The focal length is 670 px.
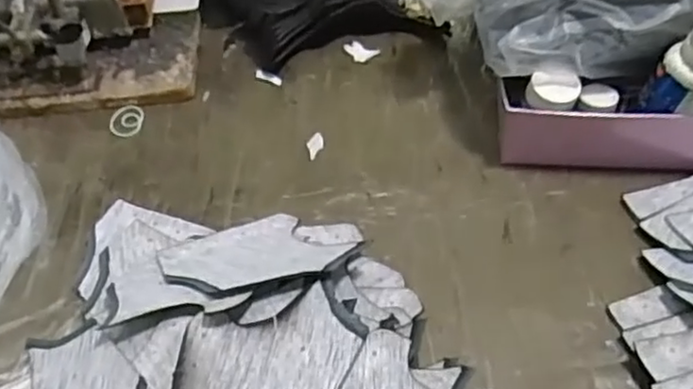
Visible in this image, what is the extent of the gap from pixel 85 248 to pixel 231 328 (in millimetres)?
164

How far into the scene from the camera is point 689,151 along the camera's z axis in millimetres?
529

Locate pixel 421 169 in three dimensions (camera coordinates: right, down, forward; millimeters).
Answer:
(61, -21, 562)

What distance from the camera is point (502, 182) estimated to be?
0.55 m

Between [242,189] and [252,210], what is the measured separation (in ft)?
0.09

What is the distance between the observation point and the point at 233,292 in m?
0.43

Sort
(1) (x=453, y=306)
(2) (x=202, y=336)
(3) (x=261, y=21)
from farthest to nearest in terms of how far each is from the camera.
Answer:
(3) (x=261, y=21)
(1) (x=453, y=306)
(2) (x=202, y=336)

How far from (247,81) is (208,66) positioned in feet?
0.17

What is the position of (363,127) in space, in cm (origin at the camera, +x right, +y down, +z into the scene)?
(1.4, -6.0, 60.3)

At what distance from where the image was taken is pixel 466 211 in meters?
0.53

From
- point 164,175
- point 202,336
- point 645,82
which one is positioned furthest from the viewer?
point 164,175

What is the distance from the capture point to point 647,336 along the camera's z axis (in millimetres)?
444

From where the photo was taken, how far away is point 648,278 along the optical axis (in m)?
0.47

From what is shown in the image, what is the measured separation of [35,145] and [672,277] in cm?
53.0

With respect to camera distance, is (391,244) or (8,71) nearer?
(391,244)

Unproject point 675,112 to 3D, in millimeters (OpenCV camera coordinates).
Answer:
(235, -59, 505)

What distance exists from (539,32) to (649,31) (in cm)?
7.2

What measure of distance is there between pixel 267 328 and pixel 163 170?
0.726ft

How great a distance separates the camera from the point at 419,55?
666 millimetres

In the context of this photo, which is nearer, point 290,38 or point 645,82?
point 645,82

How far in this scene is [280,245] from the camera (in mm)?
481

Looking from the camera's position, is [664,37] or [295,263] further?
[664,37]

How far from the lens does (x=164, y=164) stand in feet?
1.93
